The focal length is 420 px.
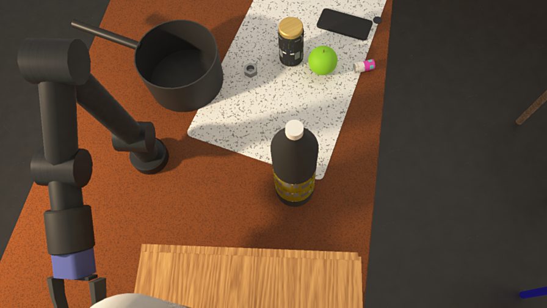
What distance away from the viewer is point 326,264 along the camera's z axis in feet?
1.676

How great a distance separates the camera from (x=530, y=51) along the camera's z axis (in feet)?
6.960

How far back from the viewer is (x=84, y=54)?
631mm

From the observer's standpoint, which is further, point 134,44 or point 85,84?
point 134,44

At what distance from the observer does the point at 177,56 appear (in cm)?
114.1

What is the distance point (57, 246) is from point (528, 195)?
1850 mm

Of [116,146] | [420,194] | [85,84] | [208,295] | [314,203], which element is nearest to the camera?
[208,295]

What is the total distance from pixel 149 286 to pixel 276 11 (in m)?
0.894

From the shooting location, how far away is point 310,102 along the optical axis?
42.17 inches

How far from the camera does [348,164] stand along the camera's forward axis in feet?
3.289

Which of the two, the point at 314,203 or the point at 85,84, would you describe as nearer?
the point at 85,84

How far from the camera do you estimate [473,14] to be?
2.228 meters

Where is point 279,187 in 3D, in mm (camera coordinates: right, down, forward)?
(12, 71, 887)

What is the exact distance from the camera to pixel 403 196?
1.859 meters

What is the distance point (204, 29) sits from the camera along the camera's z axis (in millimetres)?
1042

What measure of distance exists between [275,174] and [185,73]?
44.3 cm

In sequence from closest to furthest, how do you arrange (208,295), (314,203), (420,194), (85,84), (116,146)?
(208,295), (85,84), (116,146), (314,203), (420,194)

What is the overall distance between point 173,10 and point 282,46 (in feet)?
1.247

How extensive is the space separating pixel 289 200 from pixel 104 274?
1.429 feet

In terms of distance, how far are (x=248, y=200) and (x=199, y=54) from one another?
0.432 metres

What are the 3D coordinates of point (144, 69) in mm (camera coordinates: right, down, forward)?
(-325, -212, 1073)

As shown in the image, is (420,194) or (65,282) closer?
(65,282)

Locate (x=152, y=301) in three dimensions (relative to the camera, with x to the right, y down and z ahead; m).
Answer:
(-0.078, 0.096, 0.276)
